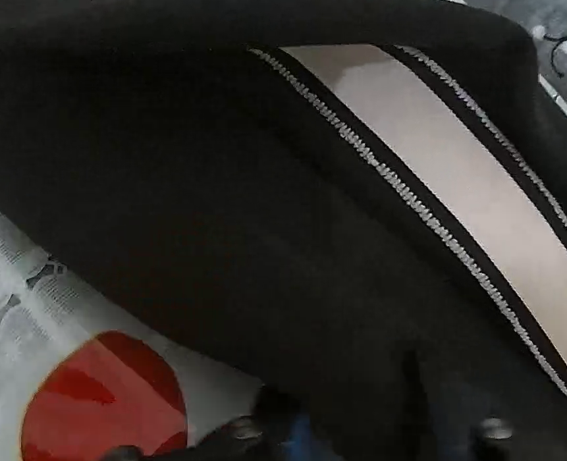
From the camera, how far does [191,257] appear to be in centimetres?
9.8

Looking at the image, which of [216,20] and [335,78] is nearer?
[216,20]

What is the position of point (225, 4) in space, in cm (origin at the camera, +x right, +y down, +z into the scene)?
(-1.6, -5.3, 8.5)

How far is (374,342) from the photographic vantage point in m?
0.100

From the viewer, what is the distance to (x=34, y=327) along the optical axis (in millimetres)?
88

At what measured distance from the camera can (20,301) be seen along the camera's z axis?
89 millimetres

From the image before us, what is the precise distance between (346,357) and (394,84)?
3.10 inches

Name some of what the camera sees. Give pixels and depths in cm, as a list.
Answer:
- pants [190,160]: 10.8 cm

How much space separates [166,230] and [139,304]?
0.021m

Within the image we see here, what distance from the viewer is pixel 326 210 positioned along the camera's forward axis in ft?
0.388

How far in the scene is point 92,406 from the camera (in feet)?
0.278

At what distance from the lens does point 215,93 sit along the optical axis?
12.1 cm

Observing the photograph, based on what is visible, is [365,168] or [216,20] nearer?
[216,20]

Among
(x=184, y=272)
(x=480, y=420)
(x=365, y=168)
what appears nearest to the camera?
(x=480, y=420)

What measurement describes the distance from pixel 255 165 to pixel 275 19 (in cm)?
4.2

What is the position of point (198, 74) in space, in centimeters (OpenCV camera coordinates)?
(-2.9, -4.9, 12.1)

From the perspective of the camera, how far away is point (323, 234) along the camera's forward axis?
11.4cm

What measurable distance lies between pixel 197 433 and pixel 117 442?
21 millimetres
